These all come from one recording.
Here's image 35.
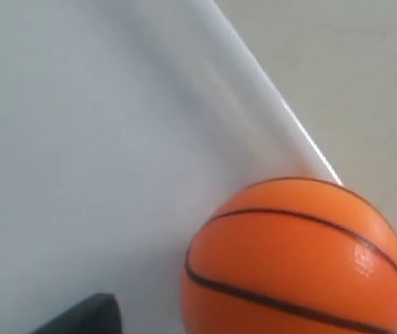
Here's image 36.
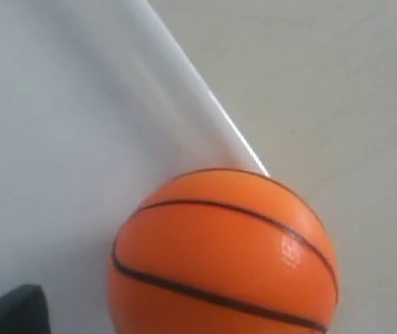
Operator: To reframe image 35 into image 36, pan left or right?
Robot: right
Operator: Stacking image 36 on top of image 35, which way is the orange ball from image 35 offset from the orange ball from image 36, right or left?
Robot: right
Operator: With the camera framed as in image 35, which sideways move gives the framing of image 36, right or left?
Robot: right
